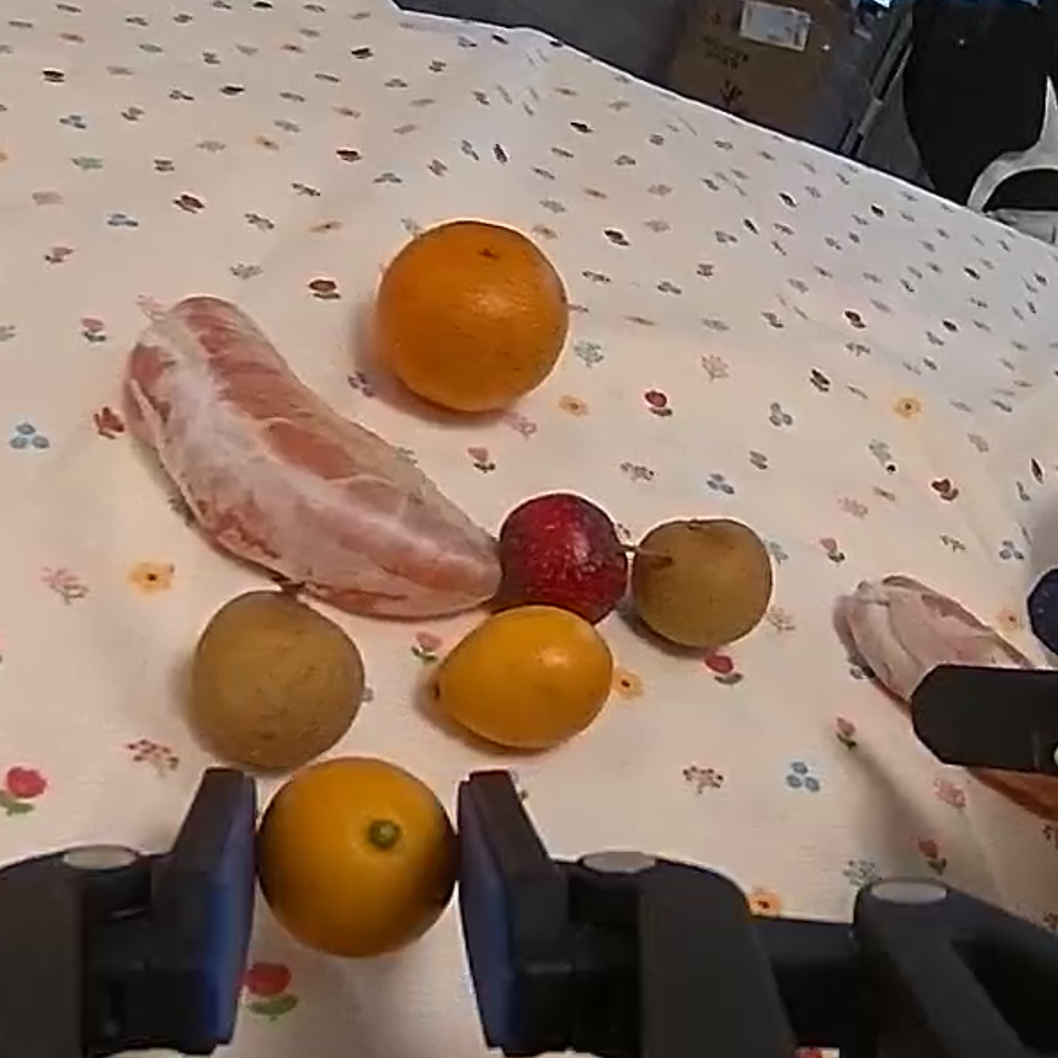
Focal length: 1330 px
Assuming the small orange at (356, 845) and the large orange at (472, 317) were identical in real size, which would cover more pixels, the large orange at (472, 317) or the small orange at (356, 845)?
The small orange
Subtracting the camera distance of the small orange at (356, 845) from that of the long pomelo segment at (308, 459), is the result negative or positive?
Positive
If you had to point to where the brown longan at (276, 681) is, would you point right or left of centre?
Left
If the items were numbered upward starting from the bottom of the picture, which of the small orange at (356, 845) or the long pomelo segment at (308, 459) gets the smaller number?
The small orange
